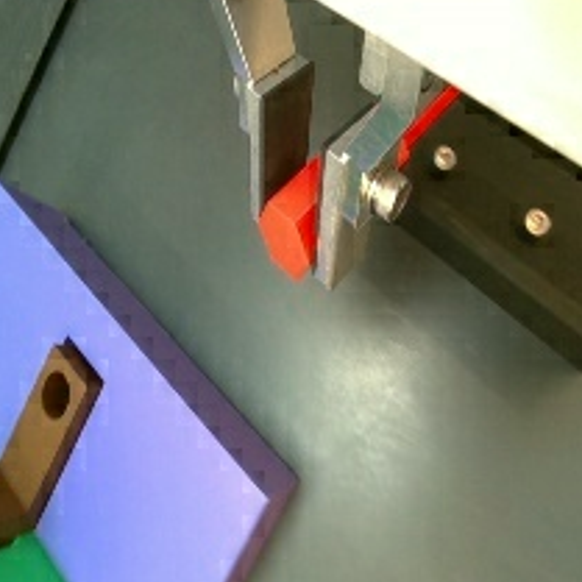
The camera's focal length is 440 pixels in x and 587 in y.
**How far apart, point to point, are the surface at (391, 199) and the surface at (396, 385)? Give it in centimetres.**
About 13cm

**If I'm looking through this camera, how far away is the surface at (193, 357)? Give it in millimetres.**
About 272mm

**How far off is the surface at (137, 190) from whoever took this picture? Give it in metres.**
About 0.30m

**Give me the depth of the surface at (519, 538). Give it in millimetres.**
About 208mm

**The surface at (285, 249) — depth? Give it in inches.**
About 6in

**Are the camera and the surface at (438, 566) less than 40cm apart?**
Yes

